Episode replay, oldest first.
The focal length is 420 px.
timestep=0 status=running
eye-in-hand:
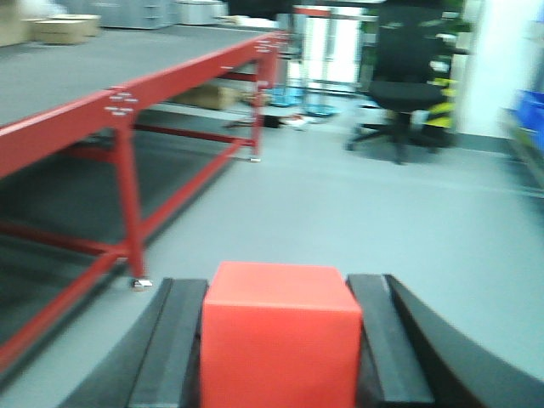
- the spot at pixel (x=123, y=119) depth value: 1.36 m
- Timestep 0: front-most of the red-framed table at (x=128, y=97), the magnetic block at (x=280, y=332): The magnetic block
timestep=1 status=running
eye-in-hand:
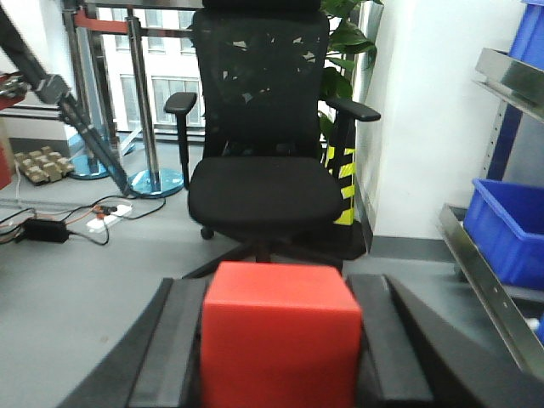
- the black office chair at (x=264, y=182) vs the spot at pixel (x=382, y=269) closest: The black office chair at (x=264, y=182)
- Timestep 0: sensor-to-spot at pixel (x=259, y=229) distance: 2.03 m
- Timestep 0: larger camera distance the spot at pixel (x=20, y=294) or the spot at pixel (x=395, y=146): The spot at pixel (x=395, y=146)
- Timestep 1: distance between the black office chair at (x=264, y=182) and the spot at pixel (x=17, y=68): 0.89 m
